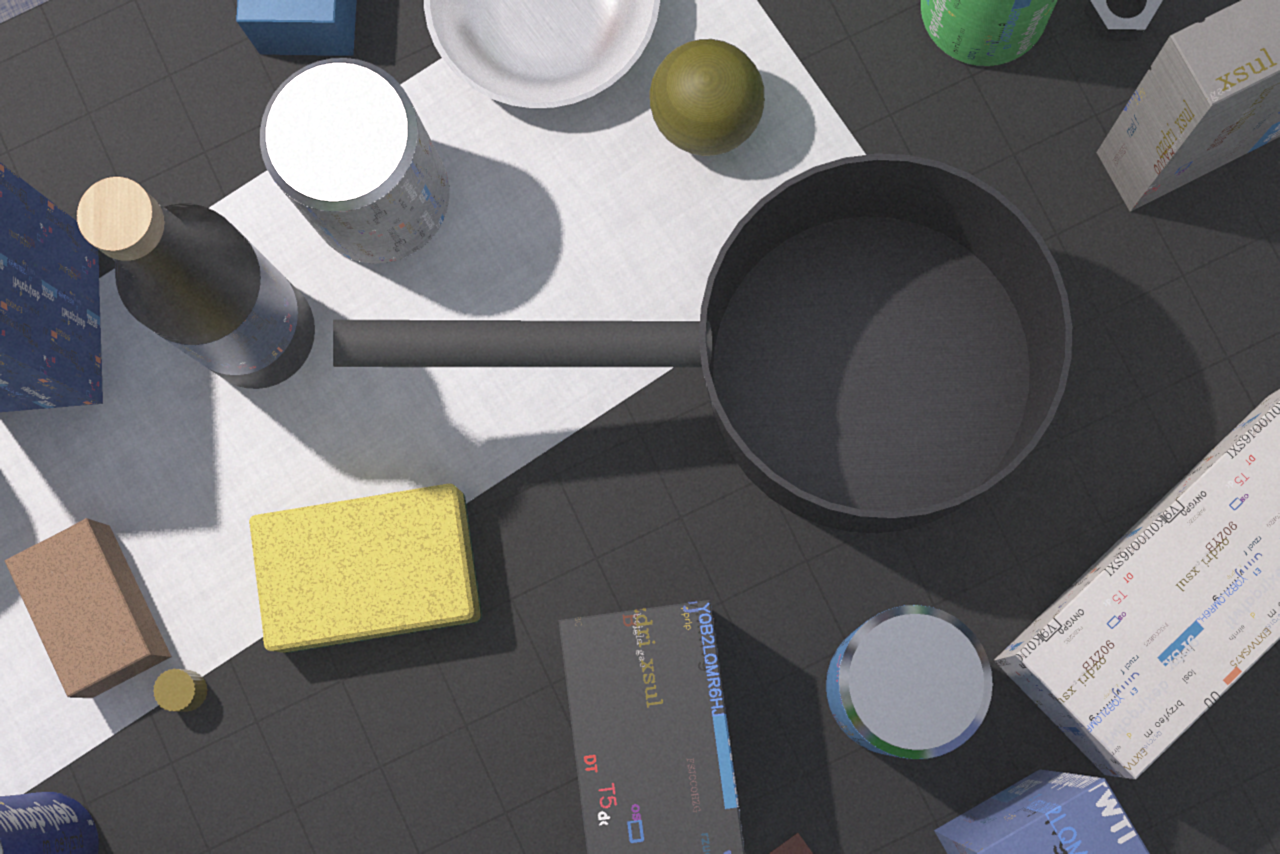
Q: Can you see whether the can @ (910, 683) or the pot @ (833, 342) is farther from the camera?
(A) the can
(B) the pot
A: (B) the pot
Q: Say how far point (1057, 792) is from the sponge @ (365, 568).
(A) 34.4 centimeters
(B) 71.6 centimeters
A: (A) 34.4 centimeters
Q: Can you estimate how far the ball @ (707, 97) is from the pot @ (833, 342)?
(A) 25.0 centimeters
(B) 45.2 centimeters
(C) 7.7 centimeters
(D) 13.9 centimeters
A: (D) 13.9 centimeters
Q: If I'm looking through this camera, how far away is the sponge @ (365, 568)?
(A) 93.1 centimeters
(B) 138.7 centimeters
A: (A) 93.1 centimeters
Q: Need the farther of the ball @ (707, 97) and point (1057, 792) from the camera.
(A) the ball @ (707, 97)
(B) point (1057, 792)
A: (A) the ball @ (707, 97)
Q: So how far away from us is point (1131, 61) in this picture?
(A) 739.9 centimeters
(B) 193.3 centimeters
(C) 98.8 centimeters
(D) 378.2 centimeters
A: (C) 98.8 centimeters
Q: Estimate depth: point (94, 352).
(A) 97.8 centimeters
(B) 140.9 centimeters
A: (A) 97.8 centimeters
